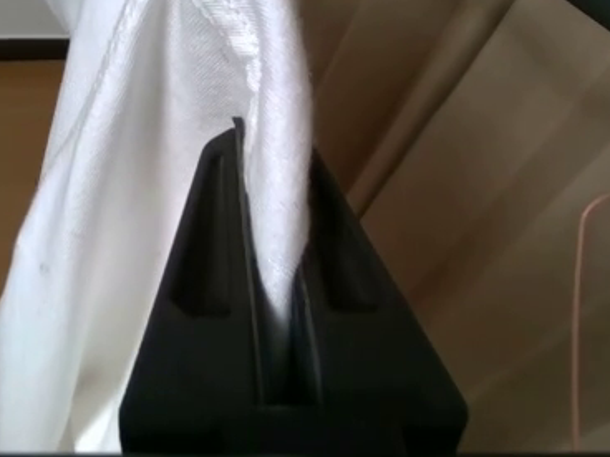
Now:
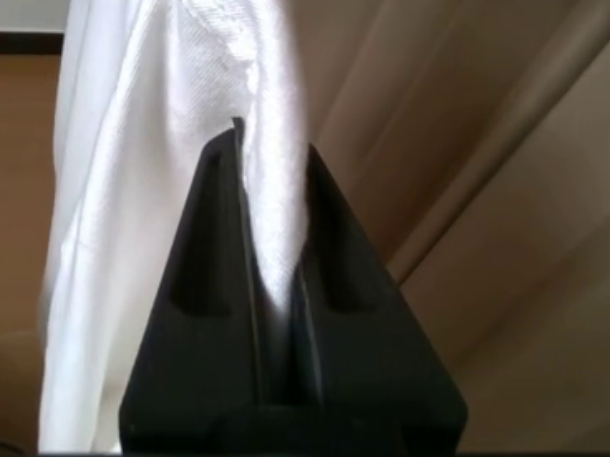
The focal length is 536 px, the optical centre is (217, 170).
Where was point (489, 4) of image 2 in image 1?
[386, 6]
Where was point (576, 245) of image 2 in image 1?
[471, 225]
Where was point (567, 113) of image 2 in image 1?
[458, 106]
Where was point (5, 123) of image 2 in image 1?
out of view
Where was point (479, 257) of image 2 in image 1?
[391, 241]
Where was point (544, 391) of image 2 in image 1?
[453, 359]
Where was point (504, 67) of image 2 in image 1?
[402, 65]
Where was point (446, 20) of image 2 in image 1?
[349, 22]
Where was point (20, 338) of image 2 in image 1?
out of view
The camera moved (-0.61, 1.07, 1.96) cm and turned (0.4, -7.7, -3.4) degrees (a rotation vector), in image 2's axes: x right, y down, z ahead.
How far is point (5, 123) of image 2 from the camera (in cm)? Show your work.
Same point in image 1: out of view, so can't triangulate
Estimated depth ~ 148.4 cm
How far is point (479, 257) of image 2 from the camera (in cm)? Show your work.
Same point in image 1: (391, 241)
Lens distortion: small
Corrected for the turn = (391, 241) rotated by (-0.4, 7.7, 3.4) degrees = (470, 262)
Parallax in x = 470 - 479 = -9 px, too small to triangulate
Estimated depth ~ 77.9 cm
